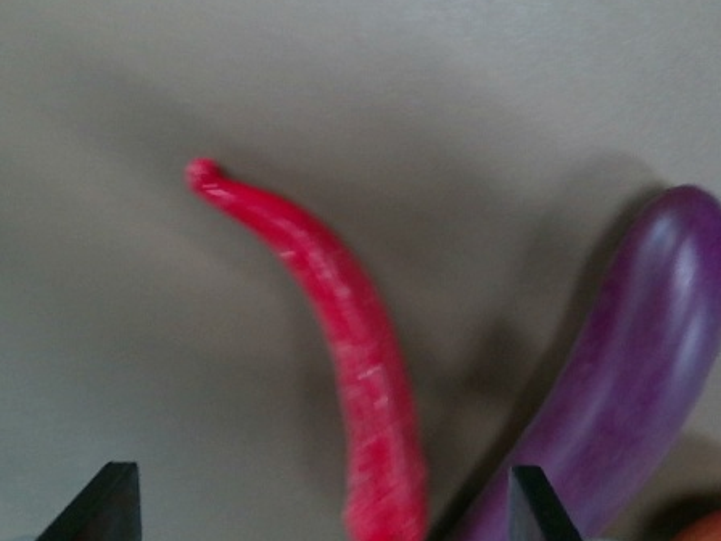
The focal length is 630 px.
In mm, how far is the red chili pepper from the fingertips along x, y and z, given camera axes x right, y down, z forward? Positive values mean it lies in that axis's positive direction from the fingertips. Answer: (18, 33, 58)
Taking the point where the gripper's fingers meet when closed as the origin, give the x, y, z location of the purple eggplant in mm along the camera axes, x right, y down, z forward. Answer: (87, -6, 30)
